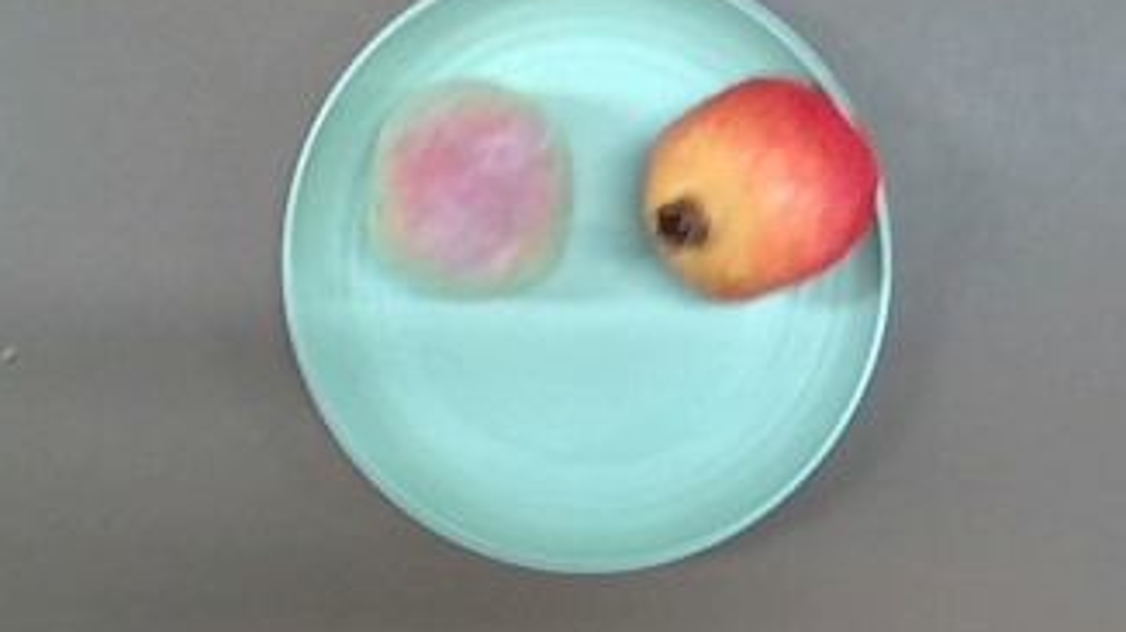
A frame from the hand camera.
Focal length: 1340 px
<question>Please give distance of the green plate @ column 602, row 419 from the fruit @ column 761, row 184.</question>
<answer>about 12.7 centimetres</answer>
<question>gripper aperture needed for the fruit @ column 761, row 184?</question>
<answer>about 7.8 centimetres</answer>
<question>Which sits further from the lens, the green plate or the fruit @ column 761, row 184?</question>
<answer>the green plate</answer>
